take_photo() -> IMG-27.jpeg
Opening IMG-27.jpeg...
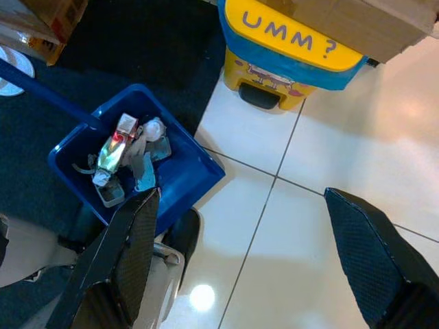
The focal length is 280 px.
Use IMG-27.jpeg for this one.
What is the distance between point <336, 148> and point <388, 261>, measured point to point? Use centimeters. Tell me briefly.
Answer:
69.9 cm
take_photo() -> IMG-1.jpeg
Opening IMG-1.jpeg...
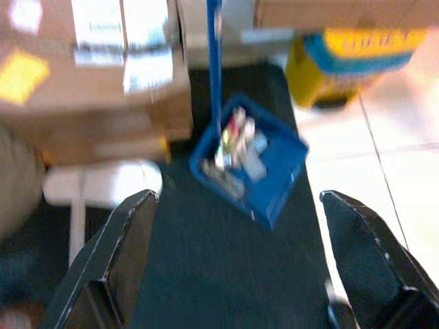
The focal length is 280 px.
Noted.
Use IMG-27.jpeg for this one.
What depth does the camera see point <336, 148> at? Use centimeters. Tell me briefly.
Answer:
Roughly 71.7 cm from the viewpoint.
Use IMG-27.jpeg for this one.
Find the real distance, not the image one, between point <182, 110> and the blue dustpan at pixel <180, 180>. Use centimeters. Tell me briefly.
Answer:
17.4 cm or so.
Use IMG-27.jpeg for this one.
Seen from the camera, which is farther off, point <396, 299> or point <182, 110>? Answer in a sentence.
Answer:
It would be point <182, 110>.
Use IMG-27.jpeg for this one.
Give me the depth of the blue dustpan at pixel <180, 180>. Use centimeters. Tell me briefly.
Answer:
Roughly 66.6 cm from the viewpoint.
